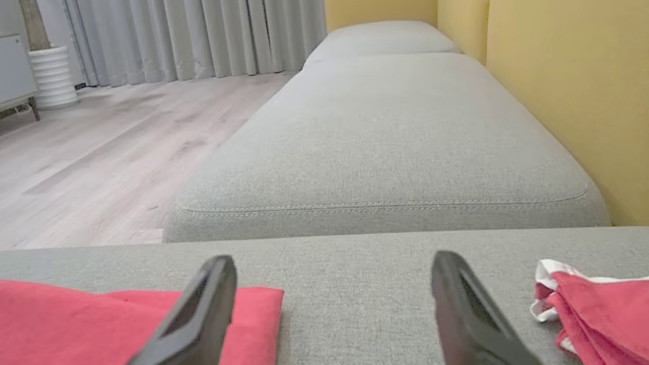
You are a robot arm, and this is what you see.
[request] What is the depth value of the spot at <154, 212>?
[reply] 1.44 m
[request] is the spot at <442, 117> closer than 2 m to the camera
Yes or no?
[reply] yes
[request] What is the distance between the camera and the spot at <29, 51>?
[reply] 2.93 m
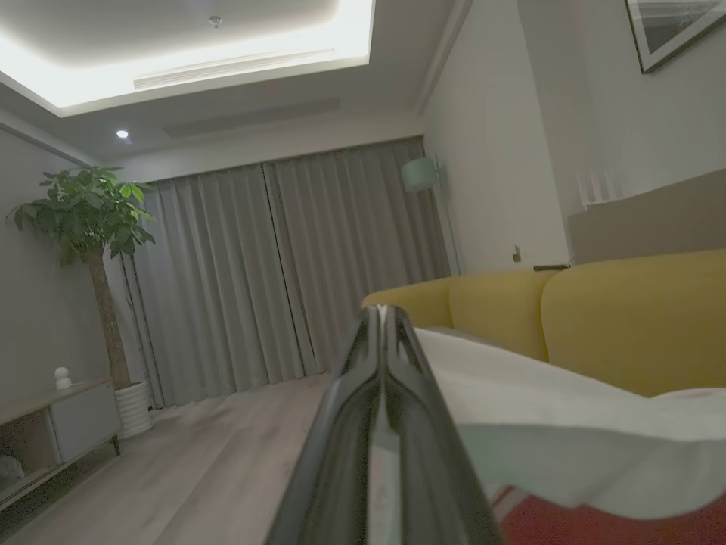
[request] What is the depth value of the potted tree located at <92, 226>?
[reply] 2.53 m
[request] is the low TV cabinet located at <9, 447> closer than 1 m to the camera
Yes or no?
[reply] no
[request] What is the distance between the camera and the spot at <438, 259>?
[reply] 3.55 m
